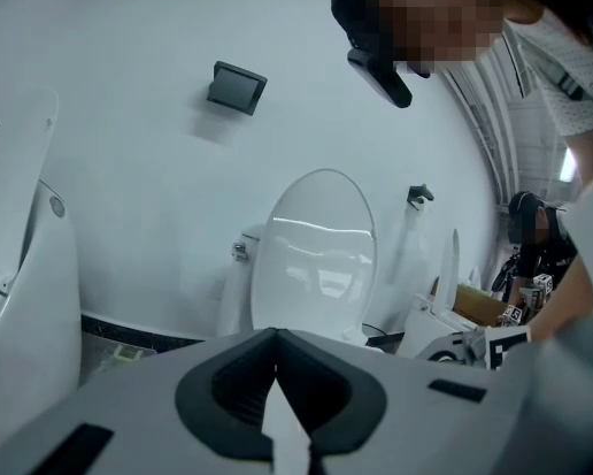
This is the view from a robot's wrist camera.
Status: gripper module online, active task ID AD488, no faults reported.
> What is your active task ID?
AD488
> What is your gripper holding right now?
Nothing that can be seen
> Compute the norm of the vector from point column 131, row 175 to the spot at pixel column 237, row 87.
44cm
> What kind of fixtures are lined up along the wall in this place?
Toilets
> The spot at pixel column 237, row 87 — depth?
42cm
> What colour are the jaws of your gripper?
Black
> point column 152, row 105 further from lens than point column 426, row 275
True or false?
False
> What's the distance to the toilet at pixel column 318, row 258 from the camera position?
40cm
